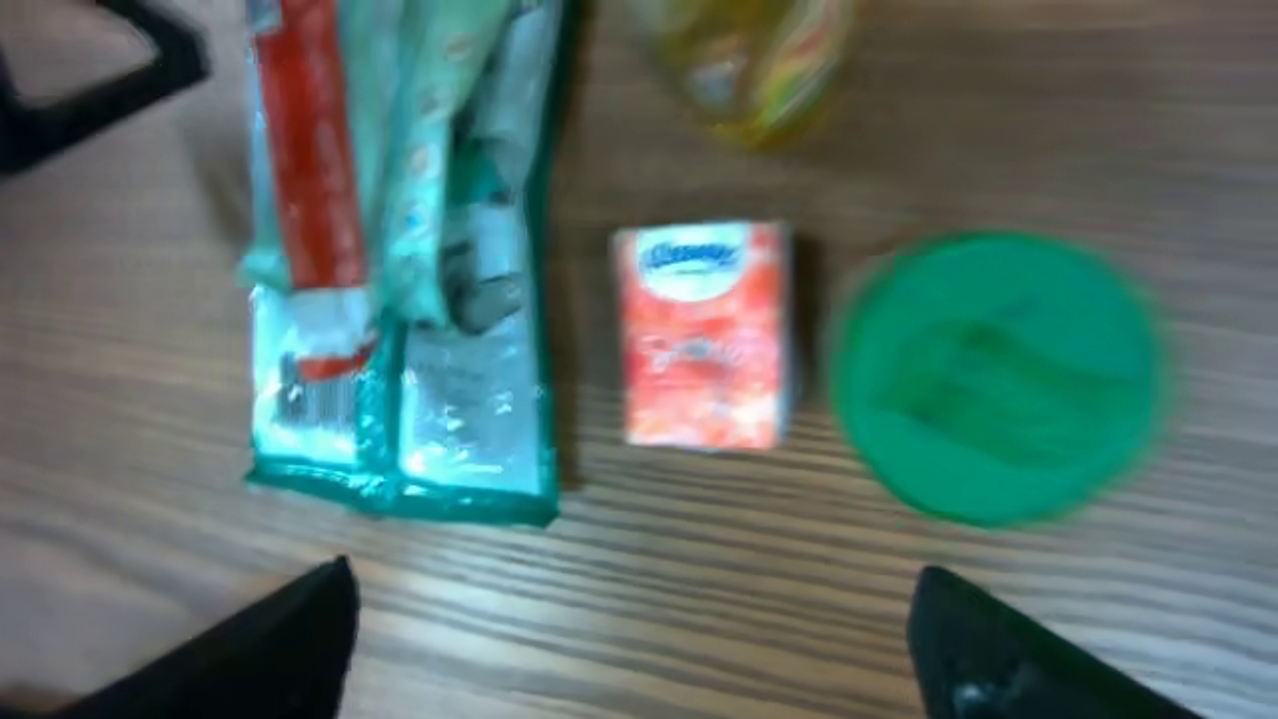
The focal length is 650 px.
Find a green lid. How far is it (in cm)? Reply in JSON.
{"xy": [995, 362], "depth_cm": 13.9}
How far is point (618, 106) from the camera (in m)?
0.23
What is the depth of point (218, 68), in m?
0.27
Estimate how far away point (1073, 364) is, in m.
0.14
